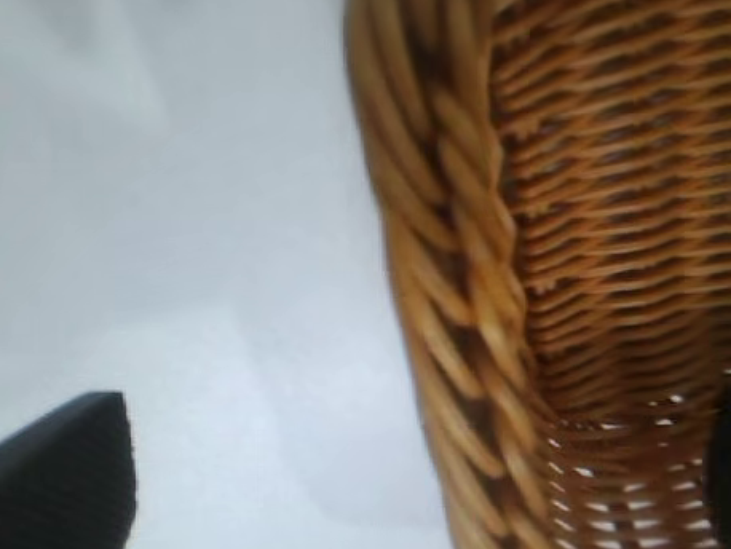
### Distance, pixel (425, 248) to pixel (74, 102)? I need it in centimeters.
11 centimeters

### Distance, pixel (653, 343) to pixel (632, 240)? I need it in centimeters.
3 centimeters

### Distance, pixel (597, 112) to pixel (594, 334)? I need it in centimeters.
6 centimeters

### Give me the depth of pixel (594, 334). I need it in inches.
About 8 inches from the camera.

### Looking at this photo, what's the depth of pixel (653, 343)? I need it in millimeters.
208 millimeters or so.

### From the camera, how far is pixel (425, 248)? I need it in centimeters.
The camera is 11 centimeters from pixel (425, 248).

